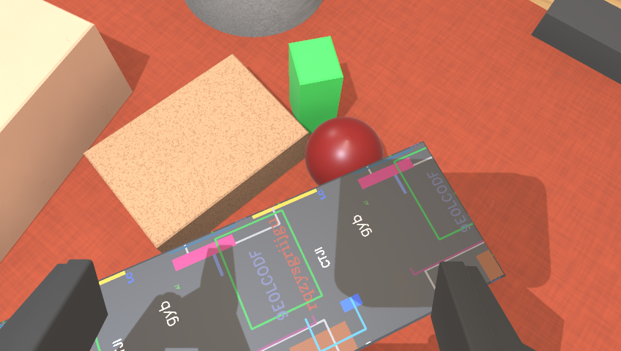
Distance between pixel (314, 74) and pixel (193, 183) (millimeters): 76
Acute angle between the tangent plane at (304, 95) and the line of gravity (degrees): 0
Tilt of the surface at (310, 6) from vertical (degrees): 2
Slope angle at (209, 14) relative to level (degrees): 88
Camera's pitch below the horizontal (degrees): 68
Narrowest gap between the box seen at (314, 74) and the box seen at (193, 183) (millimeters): 4
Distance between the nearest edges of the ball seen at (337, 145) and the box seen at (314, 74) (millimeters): 5
